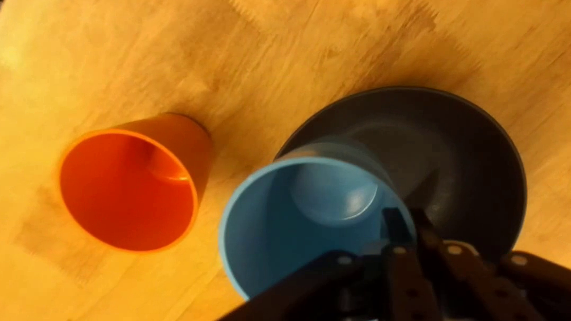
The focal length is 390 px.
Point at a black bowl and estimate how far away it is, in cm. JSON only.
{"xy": [442, 146], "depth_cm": 28.7}
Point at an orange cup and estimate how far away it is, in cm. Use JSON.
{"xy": [136, 164], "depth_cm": 28.8}
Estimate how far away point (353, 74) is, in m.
0.27
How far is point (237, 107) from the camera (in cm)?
28.2
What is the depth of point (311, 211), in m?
0.24
